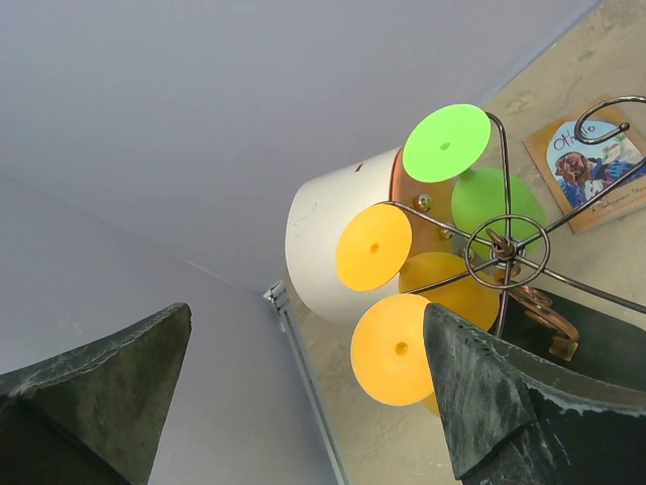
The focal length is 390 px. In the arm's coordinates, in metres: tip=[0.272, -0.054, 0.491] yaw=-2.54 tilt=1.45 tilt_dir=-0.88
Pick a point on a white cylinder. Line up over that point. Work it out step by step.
White cylinder: pixel (330, 199)
Going straight down, the gripper lands at: (555, 441)
Gap right in the picture: about -0.140 m
Gap up in the picture: about 0.271 m
Picture right, in the arm's axes = (cos(yaw), sin(yaw)) = (cos(-2.54), sin(-2.54)) = (-0.824, -0.566)
Picture up, in the arm's axes = (-sin(yaw), cos(yaw)) = (0.566, -0.824)
Move = gap right * picture right + gap up * picture up = -0.140 * (-0.824, -0.566) + 0.271 * (0.566, -0.824) = (0.269, -0.144) m
Goal = tip + move = (0.272, -0.054) + (0.269, -0.144) = (0.541, -0.198) m
Length of the move = sqrt(0.269^2 + (-0.144)^2) = 0.305 m
Lined up to begin with (within 0.02 m)? 0.305 >= 0.02, so no
